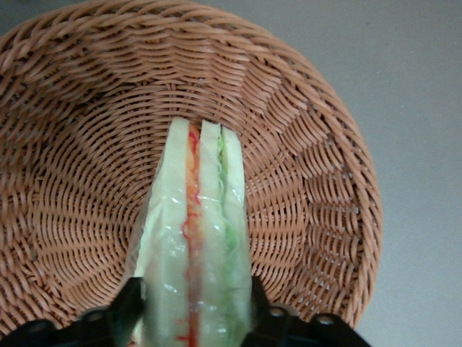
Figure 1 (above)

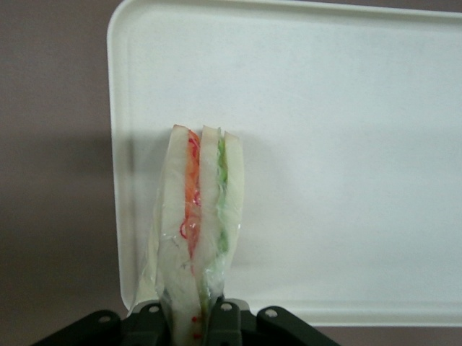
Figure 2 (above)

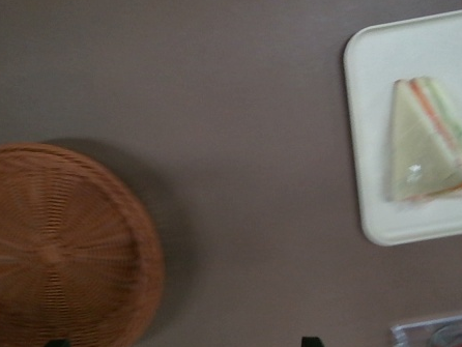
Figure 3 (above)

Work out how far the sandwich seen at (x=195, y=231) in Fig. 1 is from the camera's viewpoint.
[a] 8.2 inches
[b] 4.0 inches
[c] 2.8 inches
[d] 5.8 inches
d
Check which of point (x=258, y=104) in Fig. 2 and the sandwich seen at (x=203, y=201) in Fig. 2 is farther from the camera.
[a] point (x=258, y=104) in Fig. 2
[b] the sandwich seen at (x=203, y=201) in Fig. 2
a
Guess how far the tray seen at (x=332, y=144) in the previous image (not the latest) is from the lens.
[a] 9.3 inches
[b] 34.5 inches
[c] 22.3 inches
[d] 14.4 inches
a
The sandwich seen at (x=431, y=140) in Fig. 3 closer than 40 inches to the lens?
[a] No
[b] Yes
b
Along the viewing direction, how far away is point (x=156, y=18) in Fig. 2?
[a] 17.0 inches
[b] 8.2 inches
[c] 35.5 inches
b
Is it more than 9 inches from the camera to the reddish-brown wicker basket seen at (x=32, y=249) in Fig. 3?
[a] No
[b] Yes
b
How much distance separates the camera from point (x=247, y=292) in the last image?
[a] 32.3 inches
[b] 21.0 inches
b
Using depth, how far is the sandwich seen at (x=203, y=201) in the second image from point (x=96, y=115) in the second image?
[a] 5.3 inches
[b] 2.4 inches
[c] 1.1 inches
a
